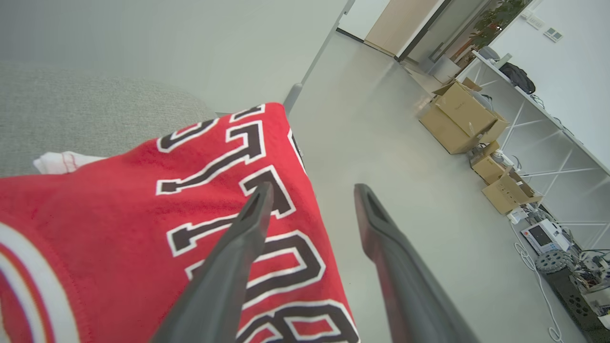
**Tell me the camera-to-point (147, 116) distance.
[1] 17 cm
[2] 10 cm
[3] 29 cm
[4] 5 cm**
[3]

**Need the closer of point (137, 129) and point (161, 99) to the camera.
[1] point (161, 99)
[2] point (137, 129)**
[2]

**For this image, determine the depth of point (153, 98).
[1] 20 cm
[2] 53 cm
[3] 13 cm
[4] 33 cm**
[4]

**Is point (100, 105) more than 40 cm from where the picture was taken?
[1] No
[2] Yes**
[1]

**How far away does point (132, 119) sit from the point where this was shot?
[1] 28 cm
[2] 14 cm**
[1]

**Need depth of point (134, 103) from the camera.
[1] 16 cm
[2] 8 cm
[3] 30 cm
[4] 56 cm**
[3]

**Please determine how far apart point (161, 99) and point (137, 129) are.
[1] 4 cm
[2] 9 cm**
[2]

